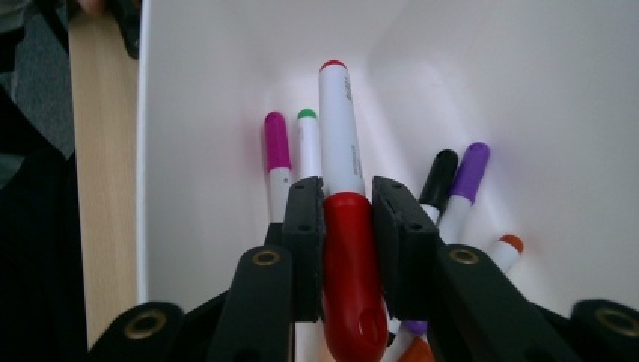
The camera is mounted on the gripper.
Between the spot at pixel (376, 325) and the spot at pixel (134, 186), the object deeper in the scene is the spot at pixel (134, 186).
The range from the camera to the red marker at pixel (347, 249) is 8.6 cm.
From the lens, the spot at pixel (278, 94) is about 25.2 cm away.
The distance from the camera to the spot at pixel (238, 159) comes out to 19.0 cm.
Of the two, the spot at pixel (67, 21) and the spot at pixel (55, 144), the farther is the spot at pixel (55, 144).
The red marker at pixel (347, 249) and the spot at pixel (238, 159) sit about 12.1 cm from each other.
